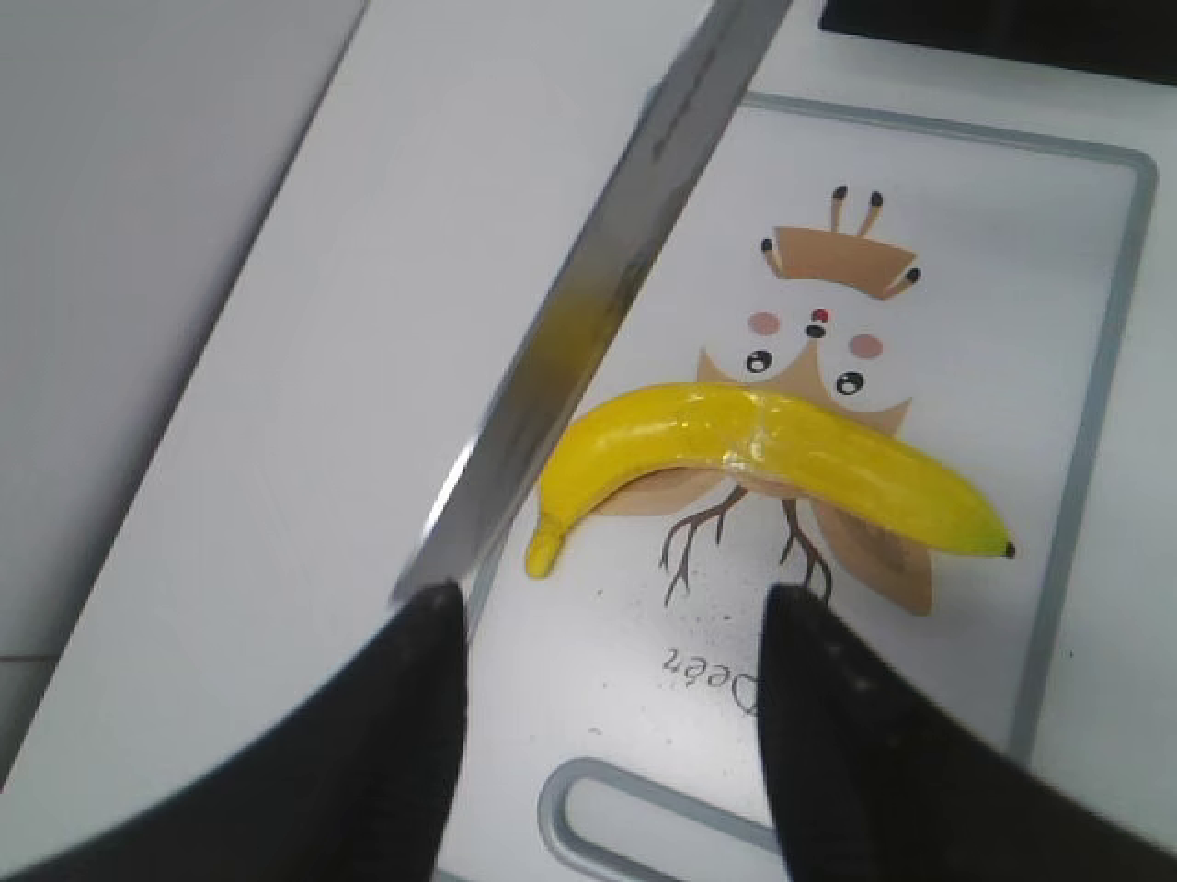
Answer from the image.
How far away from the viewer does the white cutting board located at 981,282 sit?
I'd say 38.0 cm.
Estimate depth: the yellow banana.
Roughly 33.8 cm.
